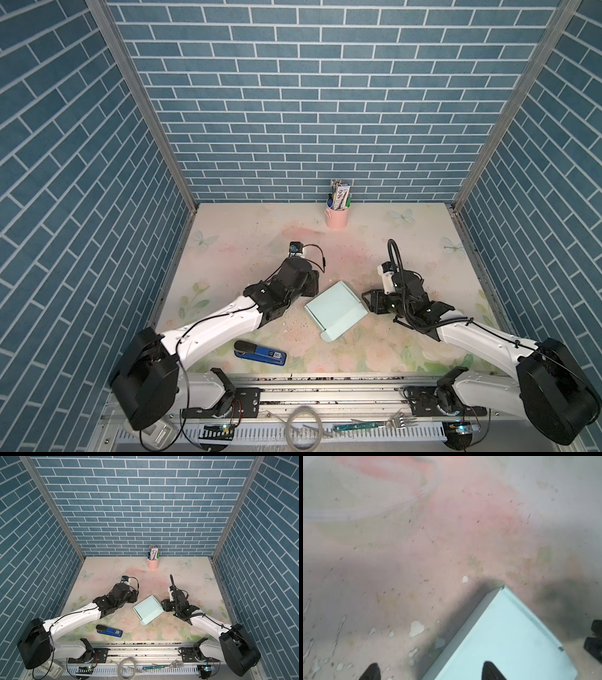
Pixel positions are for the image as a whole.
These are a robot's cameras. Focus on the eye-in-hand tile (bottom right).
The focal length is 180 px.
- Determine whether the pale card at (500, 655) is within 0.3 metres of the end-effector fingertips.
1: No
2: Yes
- 2
